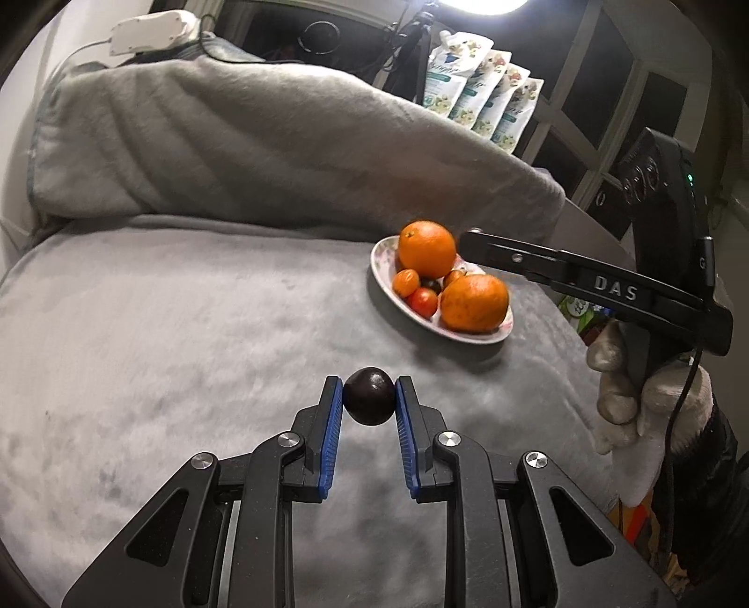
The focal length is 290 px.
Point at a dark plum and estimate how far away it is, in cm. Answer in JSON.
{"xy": [368, 395], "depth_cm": 11.1}
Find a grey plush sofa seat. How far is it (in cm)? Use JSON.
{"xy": [188, 305], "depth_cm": 20.7}
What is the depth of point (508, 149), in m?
0.52
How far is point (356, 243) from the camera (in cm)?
36.7
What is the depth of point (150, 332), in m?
0.17
